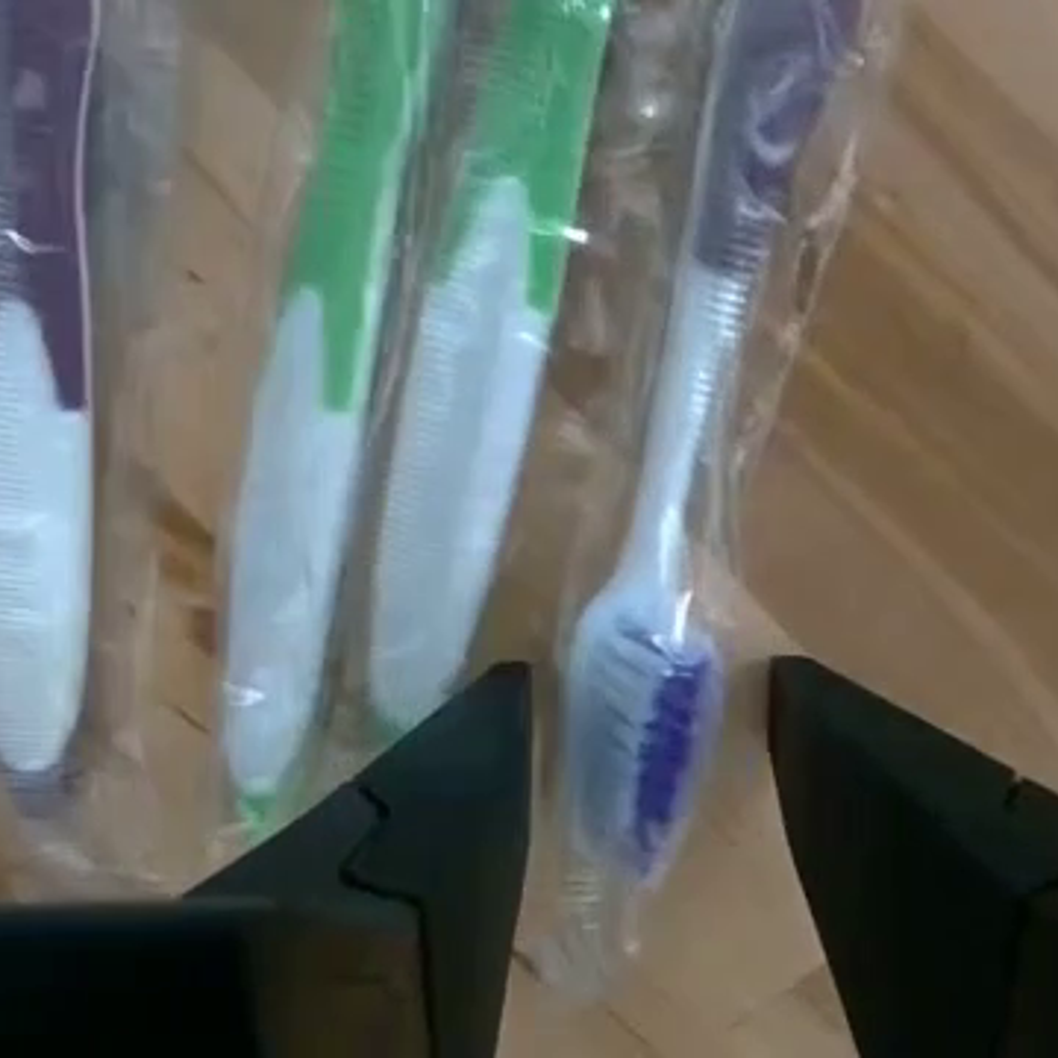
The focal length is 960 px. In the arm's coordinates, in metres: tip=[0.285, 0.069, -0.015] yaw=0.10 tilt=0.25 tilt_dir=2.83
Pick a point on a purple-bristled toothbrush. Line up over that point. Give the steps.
Purple-bristled toothbrush: pixel (24, 339)
Where the gripper would land: (670, 690)
Error right in the picture ~ -0.066 m
Error up in the picture ~ 0.040 m
Picture right, in the arm's axes = (cos(yaw), sin(yaw)) = (cos(0.10), sin(0.10)) = (0.995, 0.100)
Picture up, in the arm's axes = (-sin(yaw), cos(yaw)) = (-0.100, 0.995)
Move = error right * picture right + error up * picture up = -0.066 * (0.995, 0.100) + 0.040 * (-0.100, 0.995) = (-0.070, 0.033) m
Target = tip + move = (0.285, 0.069) + (-0.070, 0.033) = (0.215, 0.102) m
Distance to move = sqrt((-0.070)**2 + 0.033**2) = 0.077 m
Lined up to begin with (within 0.02 m)? 0.077 >= 0.02, so no
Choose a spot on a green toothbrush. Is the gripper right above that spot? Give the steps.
Green toothbrush: pixel (477, 365)
Where the gripper would land: (670, 690)
Error right in the picture ~ -0.019 m
Error up in the picture ~ 0.037 m
Picture right, in the arm's axes = (cos(yaw), sin(yaw)) = (cos(0.10), sin(0.10)) = (0.995, 0.100)
Picture up, in the arm's axes = (-sin(yaw), cos(yaw)) = (-0.100, 0.995)
Move = error right * picture right + error up * picture up = -0.019 * (0.995, 0.100) + 0.037 * (-0.100, 0.995) = (-0.023, 0.035) m
Target = tip + move = (0.285, 0.069) + (-0.023, 0.035) = (0.262, 0.104) m
Distance to move = sqrt((-0.023)**2 + 0.035**2) = 0.042 m
Lined up (within 0.02 m)? 0.042 >= 0.02, so no
